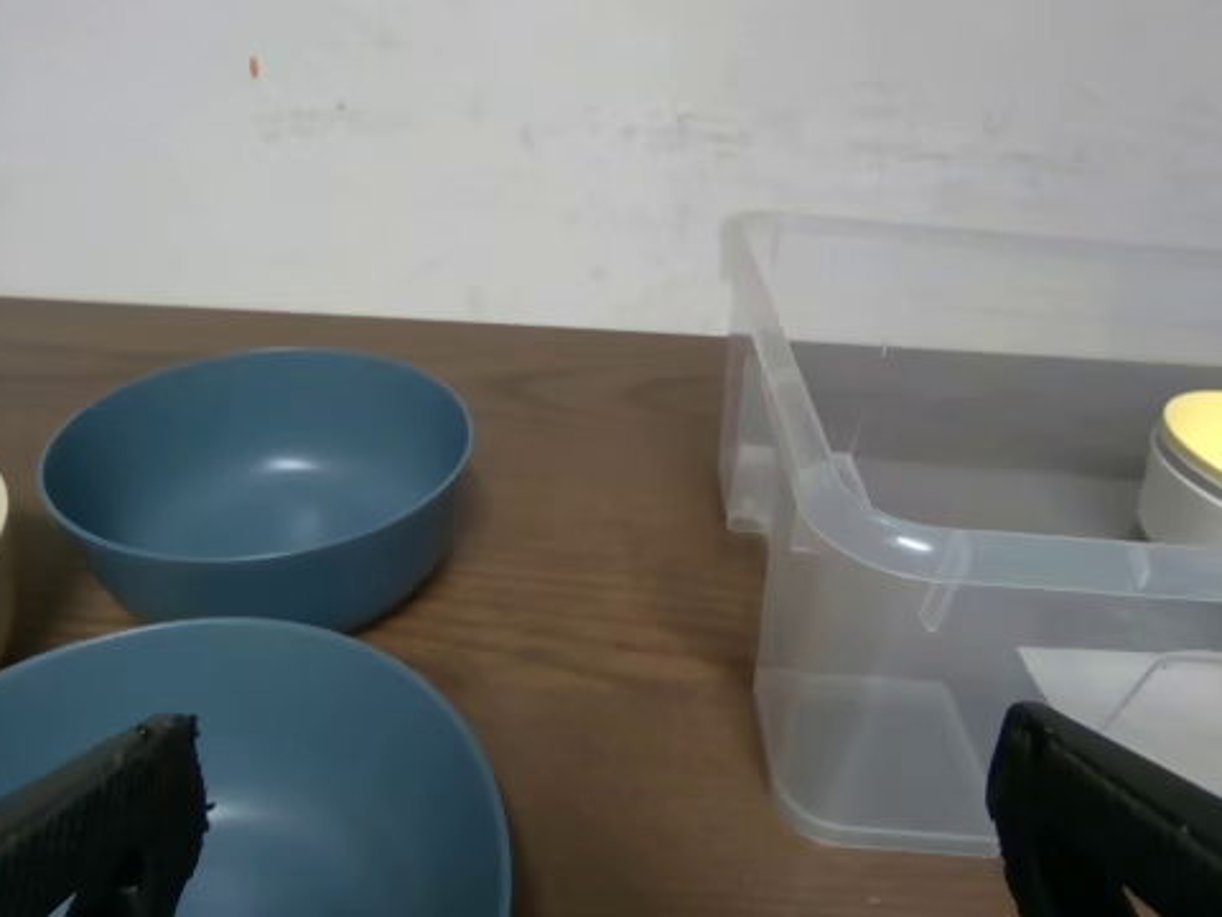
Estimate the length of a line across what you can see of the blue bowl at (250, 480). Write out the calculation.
Actual size ≈ 15.5 cm
Opposite edges: (39, 476), (456, 494)
Size in pixels = √((456 - 39)² + (494 - 476)²) = 417 px
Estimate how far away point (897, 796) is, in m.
0.25
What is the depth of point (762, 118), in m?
0.53
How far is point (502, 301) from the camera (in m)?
0.59
